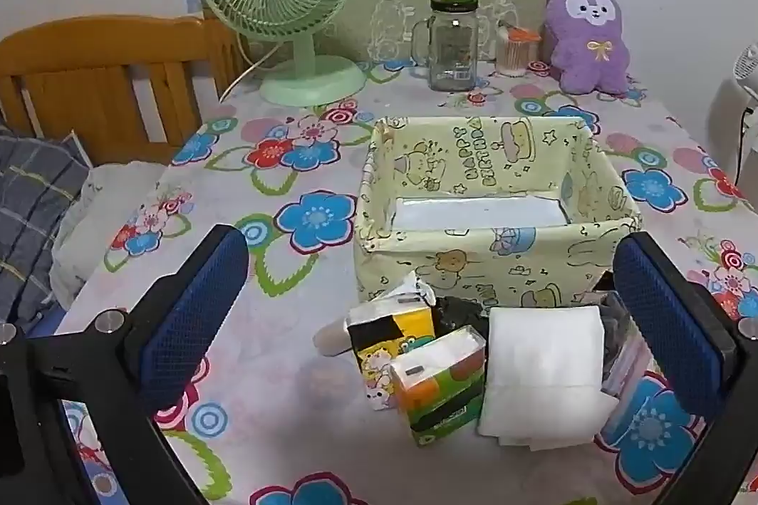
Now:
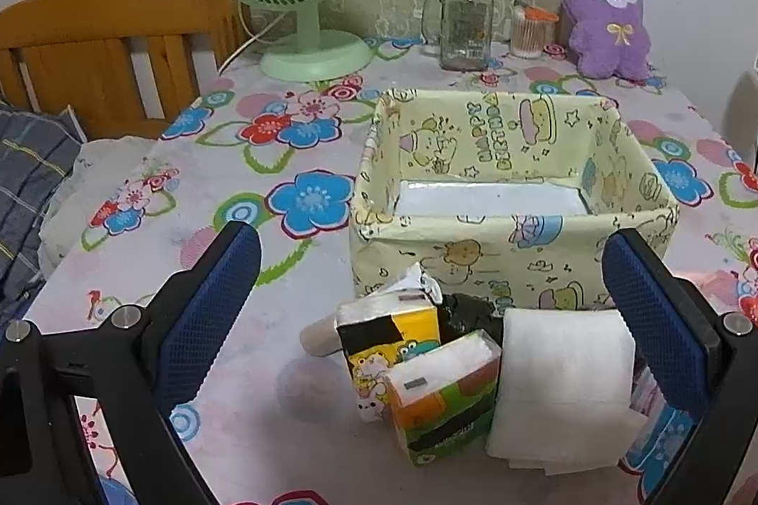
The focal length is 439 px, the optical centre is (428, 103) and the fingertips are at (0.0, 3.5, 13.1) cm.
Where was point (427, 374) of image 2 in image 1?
[424, 362]
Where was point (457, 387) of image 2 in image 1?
[449, 373]
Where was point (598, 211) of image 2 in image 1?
[574, 220]
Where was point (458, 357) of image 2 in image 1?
[449, 348]
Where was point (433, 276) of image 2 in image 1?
[427, 281]
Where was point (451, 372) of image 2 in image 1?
[443, 360]
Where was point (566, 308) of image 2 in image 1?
[546, 306]
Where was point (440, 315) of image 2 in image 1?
[434, 314]
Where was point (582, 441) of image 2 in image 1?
[561, 421]
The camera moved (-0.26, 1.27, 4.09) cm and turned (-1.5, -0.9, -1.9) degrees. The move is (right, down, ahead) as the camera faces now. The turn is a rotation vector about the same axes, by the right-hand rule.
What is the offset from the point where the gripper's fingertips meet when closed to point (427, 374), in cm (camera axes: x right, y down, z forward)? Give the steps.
Match in image 1: (424, 362)
Lens distortion: large, but it has little effect on this depth
Without the rotation = (424, 362) rotated by (1.5, 0.9, 1.9) degrees = (423, 347)
Disparity in y = 347 - 374 = -27 px
Pixels from centre = 347 - 103 = 244 px
Depth = (focal length * move down - pixels from centre * move ahead) / disparity = (439 * 1.27 - 244 * 4.09) / (-27) = (557.53 - 997.96) / (-27) = -440.43 / (-27) = 16.3 cm
Right of the camera ~ -0.1 cm
Down from the camera ~ 11.6 cm
Offset = (right, down, depth) - fingertips = (-0.1, 11.6, 16.3) - (0.0, 3.5, 13.1) = (-0.1, 8.1, 3.2) cm
Between the fingers? no
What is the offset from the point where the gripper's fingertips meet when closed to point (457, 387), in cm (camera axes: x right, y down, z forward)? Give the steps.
Match in image 1: (449, 373)
Lens distortion: large, but it has little effect on this depth
Without the rotation = (449, 373) rotated by (1.5, 0.9, 1.9) degrees = (447, 358)
Disparity in y = 358 - 387 = -29 px
Pixels from centre = 358 - 103 = 255 px
Depth = (focal length * move down - pixels from centre * move ahead) / disparity = (439 * 1.27 - 255 * 4.09) / (-29) = (557.53 - 1042.95) / (-29) = -485.42 / (-29) = 16.7 cm
Right of the camera ~ 1.3 cm
Down from the camera ~ 12.8 cm
Offset = (right, down, depth) - fingertips = (1.3, 12.8, 16.7) - (0.0, 3.5, 13.1) = (1.3, 9.3, 3.6) cm
Between the fingers? no
